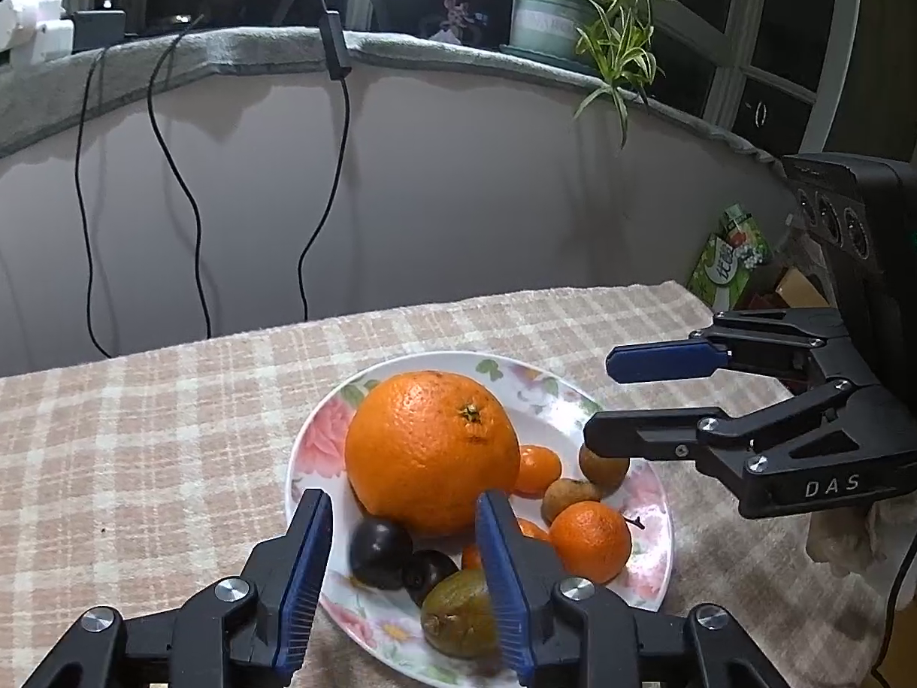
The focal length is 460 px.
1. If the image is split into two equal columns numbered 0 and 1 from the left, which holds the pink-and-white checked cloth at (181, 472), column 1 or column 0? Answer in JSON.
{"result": "column 0"}
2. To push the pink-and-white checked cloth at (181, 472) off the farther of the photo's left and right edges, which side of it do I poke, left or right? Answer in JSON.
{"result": "left"}
